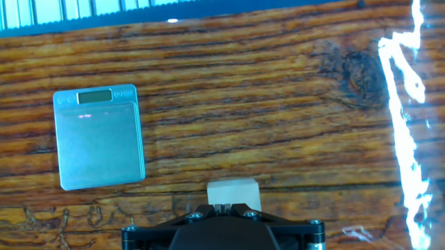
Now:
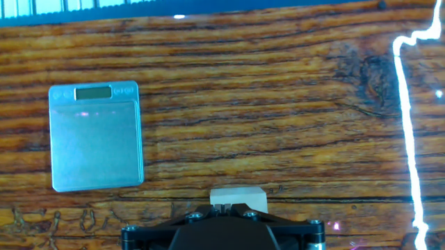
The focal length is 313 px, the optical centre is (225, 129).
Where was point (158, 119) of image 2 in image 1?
[156, 118]
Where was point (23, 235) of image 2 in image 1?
[35, 232]
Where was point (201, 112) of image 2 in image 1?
[196, 111]
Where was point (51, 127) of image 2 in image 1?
[56, 130]
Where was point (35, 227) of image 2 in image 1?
[46, 224]
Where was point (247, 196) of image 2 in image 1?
[241, 187]
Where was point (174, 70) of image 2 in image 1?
[169, 72]
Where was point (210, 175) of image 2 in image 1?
[207, 169]
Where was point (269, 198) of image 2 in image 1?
[261, 188]
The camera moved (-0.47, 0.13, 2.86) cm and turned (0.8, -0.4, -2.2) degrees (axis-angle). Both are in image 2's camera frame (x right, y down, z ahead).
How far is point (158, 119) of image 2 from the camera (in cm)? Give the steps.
Match in image 1: (156, 118)
Lens distortion: small
Without the rotation = (156, 118) rotated by (-0.8, 0.4, 2.2) degrees = (159, 120)
Disparity in x = 159 - 158 = 1 px, too small to triangulate
Depth ≈ 38.9 cm
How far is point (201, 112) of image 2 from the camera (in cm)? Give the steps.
Match in image 1: (196, 111)
Lens distortion: small
Without the rotation = (196, 111) rotated by (-0.8, 0.4, 2.2) degrees = (199, 114)
Disparity in x = 199 - 201 = -2 px, too small to triangulate
Depth ≈ 39.1 cm
